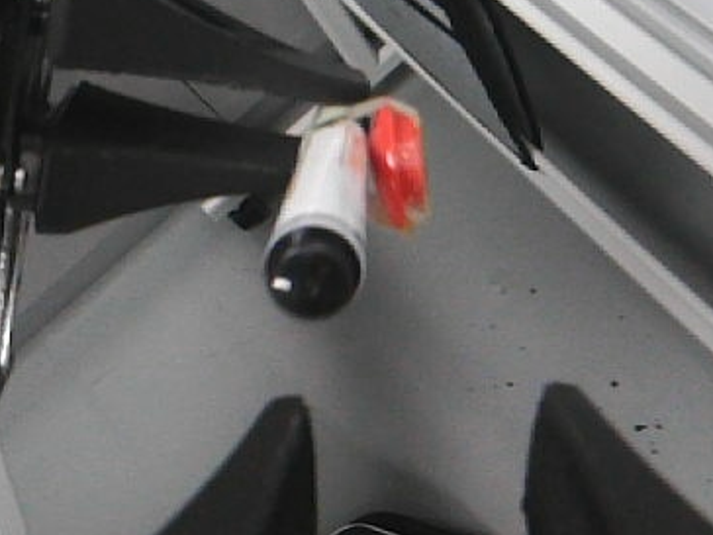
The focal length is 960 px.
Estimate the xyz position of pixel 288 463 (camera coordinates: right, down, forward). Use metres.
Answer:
(-0.006, 0.019, 0.095)

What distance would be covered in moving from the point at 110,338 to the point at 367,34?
0.534 metres

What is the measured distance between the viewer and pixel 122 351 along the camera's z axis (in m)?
1.320

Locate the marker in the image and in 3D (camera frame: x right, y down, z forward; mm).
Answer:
[316,267], at (-6, 0, 135)

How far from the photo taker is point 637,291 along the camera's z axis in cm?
107.8

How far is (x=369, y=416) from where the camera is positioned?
115.6cm

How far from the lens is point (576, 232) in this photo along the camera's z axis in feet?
3.711

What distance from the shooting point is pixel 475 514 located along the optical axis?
106.7cm

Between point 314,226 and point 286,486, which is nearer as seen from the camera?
point 286,486

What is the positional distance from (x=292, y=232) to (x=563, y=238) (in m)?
1.031

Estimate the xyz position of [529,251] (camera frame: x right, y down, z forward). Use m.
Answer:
(0.210, -0.019, 1.149)

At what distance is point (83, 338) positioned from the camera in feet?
4.433

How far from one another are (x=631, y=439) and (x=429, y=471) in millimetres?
229

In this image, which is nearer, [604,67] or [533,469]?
[533,469]

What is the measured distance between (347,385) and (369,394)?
3.2cm

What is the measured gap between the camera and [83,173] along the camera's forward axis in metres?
0.207

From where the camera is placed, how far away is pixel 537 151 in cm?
69.1

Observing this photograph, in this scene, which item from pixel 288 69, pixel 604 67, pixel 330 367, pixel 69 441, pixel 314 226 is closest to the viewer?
pixel 314 226
